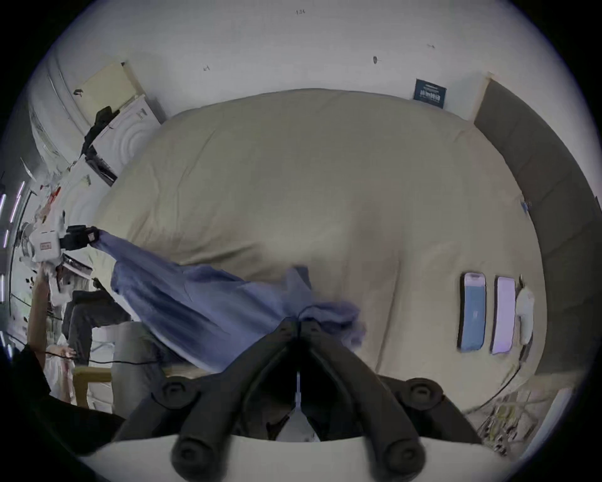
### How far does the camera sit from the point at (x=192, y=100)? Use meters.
0.869

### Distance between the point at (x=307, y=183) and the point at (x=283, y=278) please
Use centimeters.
21.3

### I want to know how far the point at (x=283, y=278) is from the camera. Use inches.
11.9

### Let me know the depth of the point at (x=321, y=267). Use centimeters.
30.1

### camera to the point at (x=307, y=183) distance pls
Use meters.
0.383

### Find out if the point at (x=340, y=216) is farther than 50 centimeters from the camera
no

